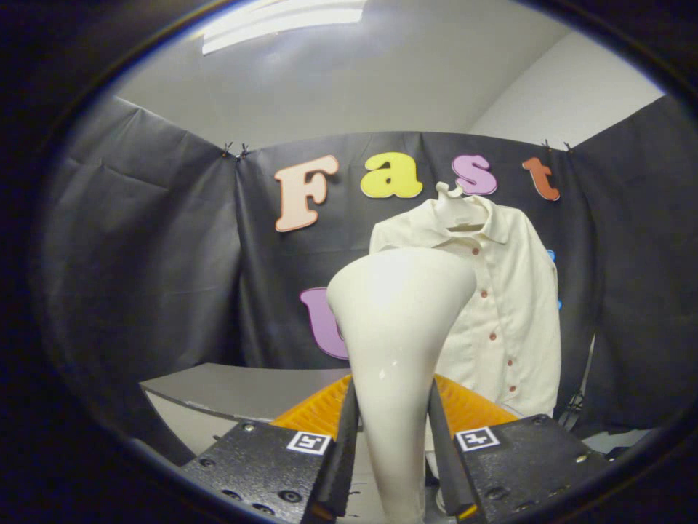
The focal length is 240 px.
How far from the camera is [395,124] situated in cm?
206.0

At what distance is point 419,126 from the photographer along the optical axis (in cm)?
210.3

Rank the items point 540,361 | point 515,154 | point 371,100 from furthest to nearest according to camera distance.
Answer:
point 371,100
point 515,154
point 540,361

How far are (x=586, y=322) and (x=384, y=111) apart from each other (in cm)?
247.7

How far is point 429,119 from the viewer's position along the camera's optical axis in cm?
199.1

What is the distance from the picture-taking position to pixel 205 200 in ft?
2.472

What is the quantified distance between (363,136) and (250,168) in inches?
20.33

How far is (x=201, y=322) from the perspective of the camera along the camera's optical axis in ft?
2.047

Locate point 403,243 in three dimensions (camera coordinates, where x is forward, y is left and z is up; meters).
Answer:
(0.455, -0.106, 0.042)

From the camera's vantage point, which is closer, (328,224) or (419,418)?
(419,418)

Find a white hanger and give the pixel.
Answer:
[459, 207]

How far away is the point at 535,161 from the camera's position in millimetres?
789

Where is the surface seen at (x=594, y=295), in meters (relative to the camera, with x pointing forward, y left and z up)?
(0.606, -1.043, -0.159)

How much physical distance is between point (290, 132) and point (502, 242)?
235.9 cm

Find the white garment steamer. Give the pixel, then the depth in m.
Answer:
(398, 327), 0.115 m

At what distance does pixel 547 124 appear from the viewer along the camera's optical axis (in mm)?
970

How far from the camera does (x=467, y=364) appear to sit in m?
0.363

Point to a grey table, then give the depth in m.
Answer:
[246, 388], 0.402 m

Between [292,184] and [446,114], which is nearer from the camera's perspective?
[292,184]

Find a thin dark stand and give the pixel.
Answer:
[582,386]

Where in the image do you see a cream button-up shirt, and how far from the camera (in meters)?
[507,305], 0.383 meters

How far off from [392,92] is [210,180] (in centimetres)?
187.6
